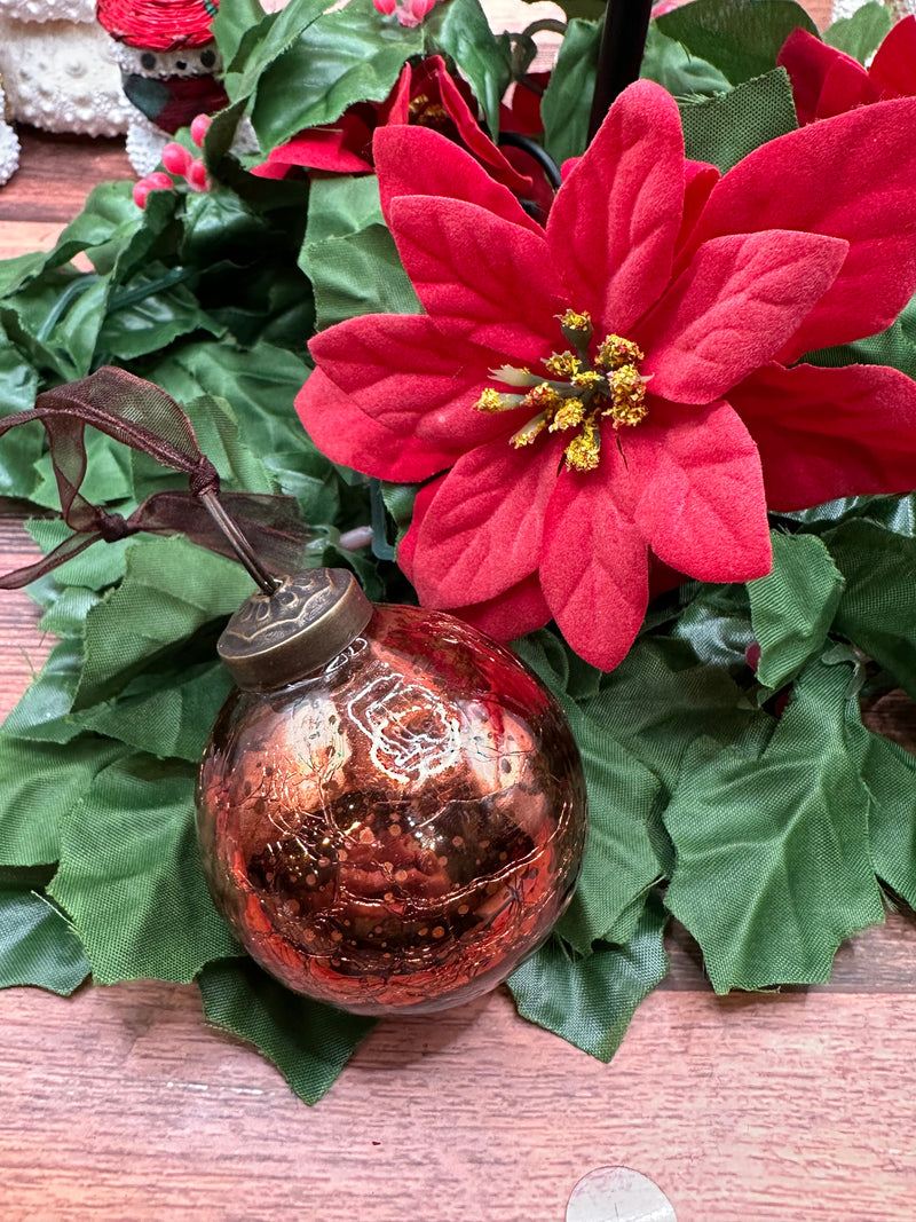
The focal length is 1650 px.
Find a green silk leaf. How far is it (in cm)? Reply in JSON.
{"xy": [774, 845], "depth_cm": 36.5}
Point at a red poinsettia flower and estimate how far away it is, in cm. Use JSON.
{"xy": [400, 109], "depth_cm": 37.2}
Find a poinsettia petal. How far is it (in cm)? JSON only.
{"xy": [623, 211], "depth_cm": 31.6}
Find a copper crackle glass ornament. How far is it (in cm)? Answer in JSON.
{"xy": [385, 801], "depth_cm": 30.9}
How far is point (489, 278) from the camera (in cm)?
32.7
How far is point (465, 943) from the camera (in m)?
0.316
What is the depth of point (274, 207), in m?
0.451
